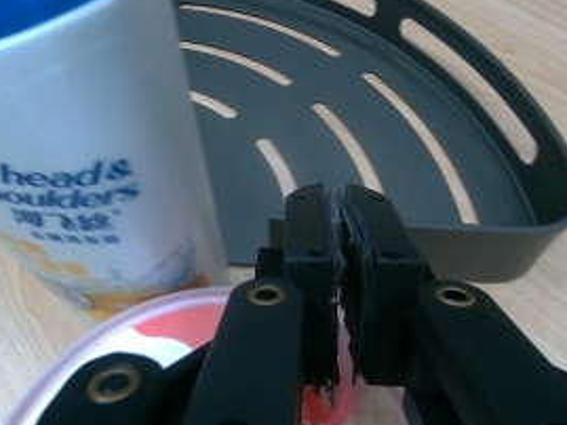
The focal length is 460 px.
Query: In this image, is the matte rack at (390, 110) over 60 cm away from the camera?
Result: no
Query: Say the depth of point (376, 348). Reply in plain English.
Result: Roughly 8.0 cm from the viewpoint.
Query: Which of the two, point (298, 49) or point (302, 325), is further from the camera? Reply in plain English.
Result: Looks like point (298, 49).
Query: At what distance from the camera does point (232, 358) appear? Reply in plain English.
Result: It's about 6.0 cm away.
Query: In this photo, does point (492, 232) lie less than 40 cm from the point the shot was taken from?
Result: yes
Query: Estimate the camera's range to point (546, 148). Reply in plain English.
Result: I'd say 19.3 cm.
